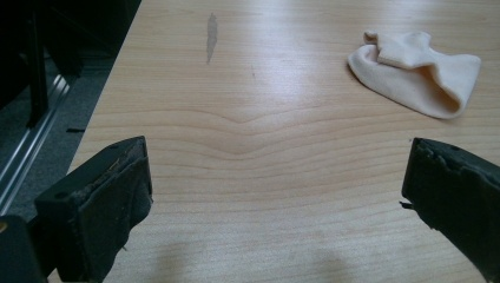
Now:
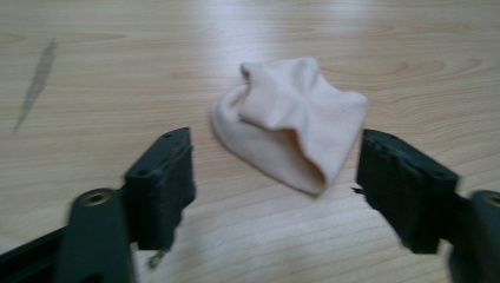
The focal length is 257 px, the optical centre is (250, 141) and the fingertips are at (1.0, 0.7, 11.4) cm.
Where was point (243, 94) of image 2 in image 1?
[372, 50]
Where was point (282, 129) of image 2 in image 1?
[420, 66]
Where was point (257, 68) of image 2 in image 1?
[380, 34]
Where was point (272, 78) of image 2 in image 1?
[395, 40]
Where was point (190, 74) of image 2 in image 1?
[320, 40]
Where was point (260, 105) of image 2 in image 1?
[395, 52]
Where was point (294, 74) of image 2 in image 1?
[409, 41]
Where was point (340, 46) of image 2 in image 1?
[438, 29]
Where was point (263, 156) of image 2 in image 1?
[400, 90]
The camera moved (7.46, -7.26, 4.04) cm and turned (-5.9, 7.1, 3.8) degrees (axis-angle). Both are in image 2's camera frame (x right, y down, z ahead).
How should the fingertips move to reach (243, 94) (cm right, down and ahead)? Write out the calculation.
In image 1: (372, 50)
Lens distortion: small
Corrected for the turn = (372, 50) rotated by (5.9, -7.1, -3.8) degrees = (332, 17)
Parallax in x = 332 - 243 = 89 px
Pixels from centre = 332 - 250 = 82 px
Depth = (focal length · move right - pixels from centre · move ahead) / parallax = (257 · 7.46 - 82 · 4.04) / 89 = (1917.22 - 331.28) / 89 = 1585.94 / 89 = 17.8 cm
Right of the camera = (x - centre x) · depth / focal length = (243 - 250) · 17.8 / 257 = -0.5 cm
Down from the camera = (y - centre y) · depth / focal length = (94 - 141) · 17.8 / 257 = -3.3 cm
Offset = (right, down, depth) - fingertips = (-0.5, -3.3, 17.8) - (1.0, 0.7, 11.4) = (-1.5, -4.0, 6.4) cm
Between the fingers? no
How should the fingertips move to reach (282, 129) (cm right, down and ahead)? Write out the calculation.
In image 1: (420, 66)
Lens distortion: small
Corrected for the turn = (420, 66) rotated by (5.9, -7.1, -3.8) degrees = (377, 33)
Parallax in y = 33 - 129 = -96 px
Pixels from centre = 33 - 141 = -108 px
Depth = (focal length · move down - pixels from centre · move ahead) / parallax = (257 · (-7.26) - (-108) · 4.04) / (-96) = (-1865.82 - (-436.32)) / (-96) = -1429.5 / (-96) = 14.9 cm
Right of the camera = (x - centre x) · depth / focal length = (282 - 250) · 14.9 / 257 = 1.9 cm
Down from the camera = (y - centre y) · depth / focal length = (129 - 141) · 14.9 / 257 = -0.7 cm
Offset = (right, down, depth) - fingertips = (1.9, -0.7, 14.9) - (1.0, 0.7, 11.4) = (0.9, -1.4, 3.5) cm
Between the fingers? no
